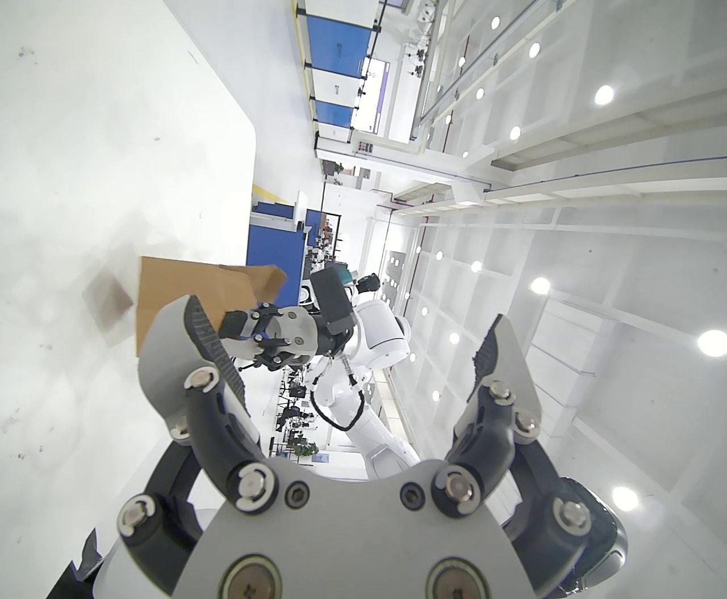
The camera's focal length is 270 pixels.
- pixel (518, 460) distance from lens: 0.074 meters.
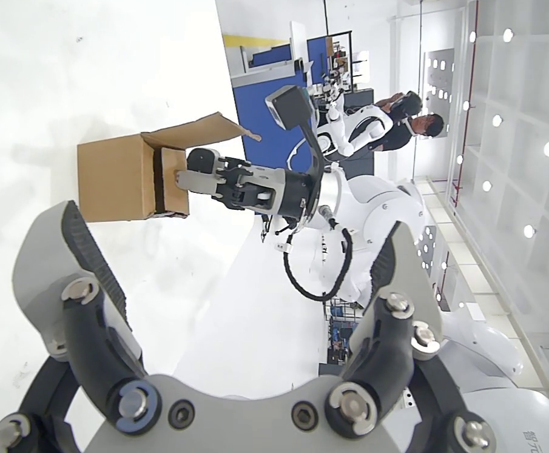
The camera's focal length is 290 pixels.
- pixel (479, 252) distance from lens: 6.324 meters.
